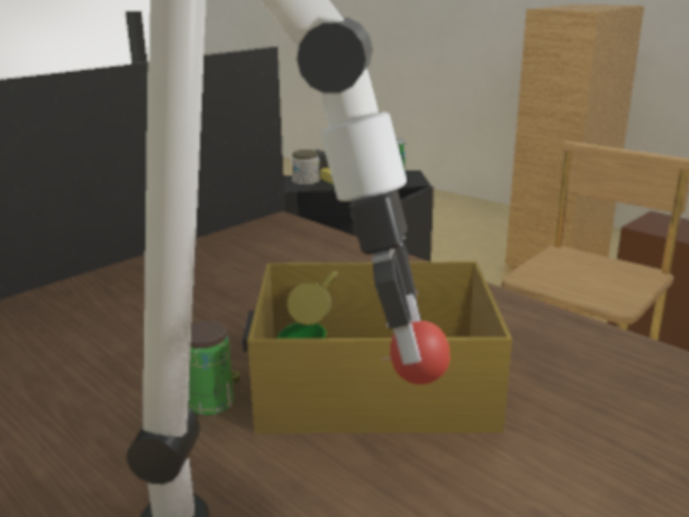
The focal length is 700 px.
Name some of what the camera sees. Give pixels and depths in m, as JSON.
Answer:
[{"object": "mug", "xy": [311, 301], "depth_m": 1.152}, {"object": "jar", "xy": [210, 370], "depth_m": 1.141}]

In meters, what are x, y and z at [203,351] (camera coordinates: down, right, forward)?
(0.150, -0.227, 1.128)

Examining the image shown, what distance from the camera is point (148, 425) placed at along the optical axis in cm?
84.0

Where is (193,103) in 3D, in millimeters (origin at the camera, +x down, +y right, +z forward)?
(-153, -150, 691)

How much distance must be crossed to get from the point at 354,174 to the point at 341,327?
2.350 feet

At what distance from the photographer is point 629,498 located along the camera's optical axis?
993 mm

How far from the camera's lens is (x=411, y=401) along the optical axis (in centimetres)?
111.0

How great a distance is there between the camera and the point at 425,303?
4.498ft

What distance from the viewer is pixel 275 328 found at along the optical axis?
1.393 meters

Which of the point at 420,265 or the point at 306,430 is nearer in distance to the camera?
the point at 306,430

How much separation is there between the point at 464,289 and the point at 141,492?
2.260 feet

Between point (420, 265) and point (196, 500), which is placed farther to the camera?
point (420, 265)

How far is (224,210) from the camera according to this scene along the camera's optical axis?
78.16 inches

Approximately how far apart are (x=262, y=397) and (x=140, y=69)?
96.5 cm

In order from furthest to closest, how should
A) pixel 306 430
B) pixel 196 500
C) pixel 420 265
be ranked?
pixel 420 265 > pixel 306 430 > pixel 196 500

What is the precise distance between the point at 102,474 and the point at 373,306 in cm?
58.1

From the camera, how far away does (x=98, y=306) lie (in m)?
1.559

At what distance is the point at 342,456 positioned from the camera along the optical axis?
1.081 metres
